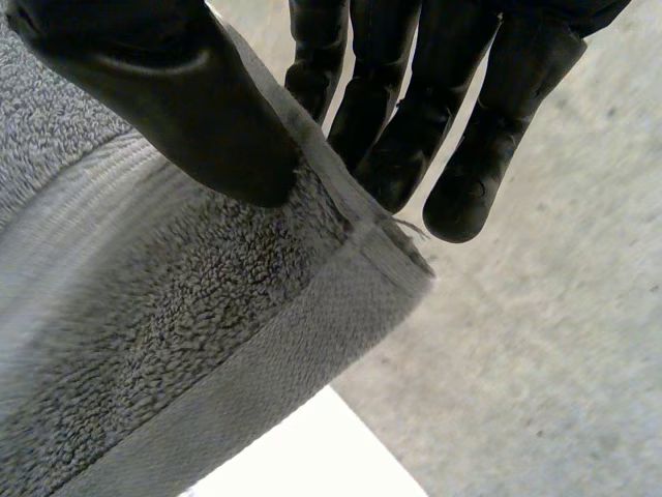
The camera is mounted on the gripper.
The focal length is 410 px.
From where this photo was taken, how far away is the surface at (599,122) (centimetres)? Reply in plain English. It's about 55.5 cm away.
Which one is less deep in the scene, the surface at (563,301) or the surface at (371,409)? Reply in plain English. The surface at (563,301) is nearer.
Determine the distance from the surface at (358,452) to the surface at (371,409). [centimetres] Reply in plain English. approx 8.0 cm
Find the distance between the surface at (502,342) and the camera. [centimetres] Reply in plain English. The depth is 61.6 cm.
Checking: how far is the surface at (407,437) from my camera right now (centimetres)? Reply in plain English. 67.3 cm, roughly.
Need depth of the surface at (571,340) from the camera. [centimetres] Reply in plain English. Depth: 58.6 cm.
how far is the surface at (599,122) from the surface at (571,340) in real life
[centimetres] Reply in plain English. The distance is about 30.8 cm.
